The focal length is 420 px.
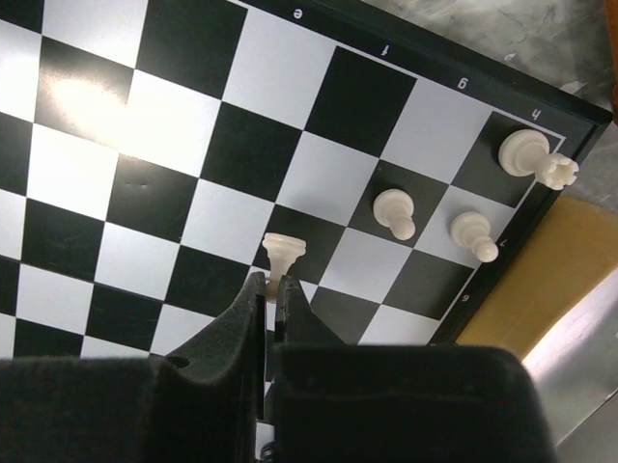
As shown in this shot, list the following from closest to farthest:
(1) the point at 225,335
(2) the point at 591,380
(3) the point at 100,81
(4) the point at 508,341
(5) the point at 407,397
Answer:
(5) the point at 407,397, (1) the point at 225,335, (3) the point at 100,81, (4) the point at 508,341, (2) the point at 591,380

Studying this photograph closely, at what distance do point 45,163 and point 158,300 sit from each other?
0.074 m

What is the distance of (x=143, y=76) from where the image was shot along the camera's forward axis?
0.144 meters

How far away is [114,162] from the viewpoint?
0.158m

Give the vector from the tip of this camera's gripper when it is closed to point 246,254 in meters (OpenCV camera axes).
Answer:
(-0.016, -0.008, 0.031)

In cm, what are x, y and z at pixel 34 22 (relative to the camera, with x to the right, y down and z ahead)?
(-9.1, -7.0, 13.4)

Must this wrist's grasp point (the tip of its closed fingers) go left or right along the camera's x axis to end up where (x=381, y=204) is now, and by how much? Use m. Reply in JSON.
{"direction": "right", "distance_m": 0.040}

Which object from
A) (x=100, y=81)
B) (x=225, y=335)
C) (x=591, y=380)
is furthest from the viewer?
(x=591, y=380)

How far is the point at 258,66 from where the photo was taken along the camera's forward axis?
0.145 metres

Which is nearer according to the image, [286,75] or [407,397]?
[407,397]

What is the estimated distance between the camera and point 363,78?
149mm

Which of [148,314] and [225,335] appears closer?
[225,335]

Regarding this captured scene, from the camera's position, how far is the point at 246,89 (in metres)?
0.148

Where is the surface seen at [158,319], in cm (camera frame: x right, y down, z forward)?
(-7.1, 4.1, 19.4)

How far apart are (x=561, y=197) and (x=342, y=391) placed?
0.646ft

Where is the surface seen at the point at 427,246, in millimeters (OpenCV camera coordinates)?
(51, 6, 183)

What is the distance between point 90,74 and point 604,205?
22.5 cm

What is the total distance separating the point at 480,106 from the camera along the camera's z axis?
0.511ft

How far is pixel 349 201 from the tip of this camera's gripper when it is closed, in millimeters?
46

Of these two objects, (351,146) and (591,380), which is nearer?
(351,146)

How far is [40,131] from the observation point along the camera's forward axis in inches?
5.95

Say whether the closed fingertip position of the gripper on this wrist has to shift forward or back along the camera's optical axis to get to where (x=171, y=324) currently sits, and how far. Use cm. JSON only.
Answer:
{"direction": "forward", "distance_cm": 4.7}

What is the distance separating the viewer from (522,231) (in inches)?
7.20

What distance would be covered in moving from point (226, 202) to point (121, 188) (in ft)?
0.137

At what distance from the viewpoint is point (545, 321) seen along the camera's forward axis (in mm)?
165

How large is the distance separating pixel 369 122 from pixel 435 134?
0.026 meters
